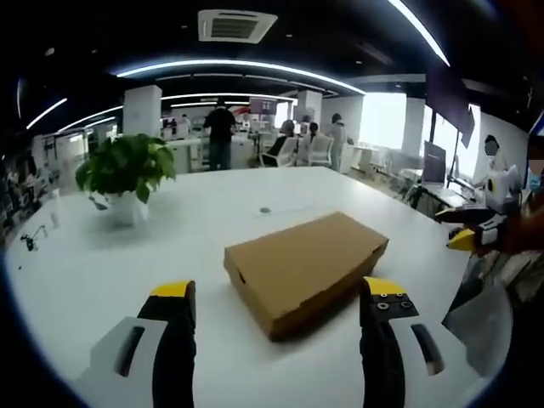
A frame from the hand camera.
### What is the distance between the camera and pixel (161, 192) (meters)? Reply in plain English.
Close to 0.714 meters.

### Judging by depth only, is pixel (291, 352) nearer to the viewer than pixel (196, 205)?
Yes

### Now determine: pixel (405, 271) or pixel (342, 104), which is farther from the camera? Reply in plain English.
That's pixel (342, 104).

